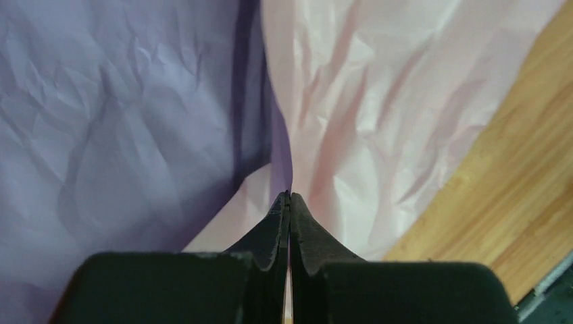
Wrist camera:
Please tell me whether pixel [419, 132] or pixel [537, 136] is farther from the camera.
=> pixel [537, 136]
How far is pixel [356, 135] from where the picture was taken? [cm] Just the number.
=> 17.4
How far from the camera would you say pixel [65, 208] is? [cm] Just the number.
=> 14.1
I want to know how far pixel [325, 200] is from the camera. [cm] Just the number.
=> 17.5
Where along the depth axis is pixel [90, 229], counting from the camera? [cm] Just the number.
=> 15.2
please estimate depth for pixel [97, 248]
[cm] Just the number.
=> 15.5
